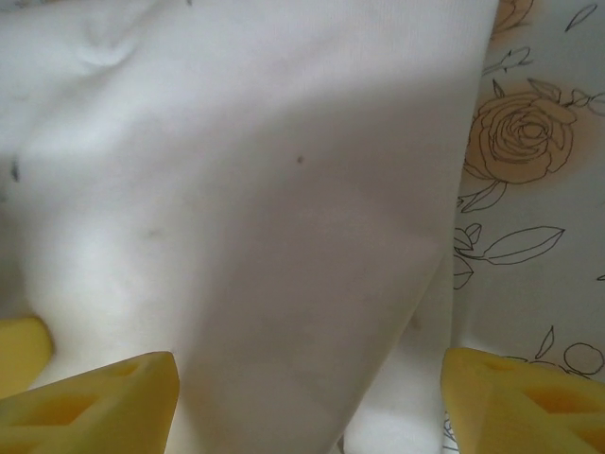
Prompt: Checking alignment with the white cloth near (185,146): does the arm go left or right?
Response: Left

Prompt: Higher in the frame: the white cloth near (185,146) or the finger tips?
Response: The white cloth near (185,146)

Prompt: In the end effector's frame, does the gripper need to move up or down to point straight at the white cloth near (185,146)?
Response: Up

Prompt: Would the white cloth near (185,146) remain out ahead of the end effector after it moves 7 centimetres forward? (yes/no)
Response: No

